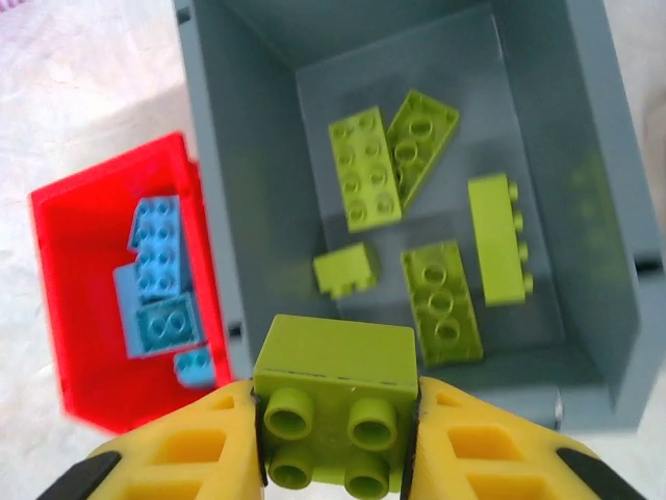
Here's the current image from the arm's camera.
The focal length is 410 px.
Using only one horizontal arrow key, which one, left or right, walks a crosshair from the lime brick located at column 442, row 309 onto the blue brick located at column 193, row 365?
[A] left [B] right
A

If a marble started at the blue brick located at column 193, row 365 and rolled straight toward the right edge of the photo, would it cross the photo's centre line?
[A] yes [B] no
A

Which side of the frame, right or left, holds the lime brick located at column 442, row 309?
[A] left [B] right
B

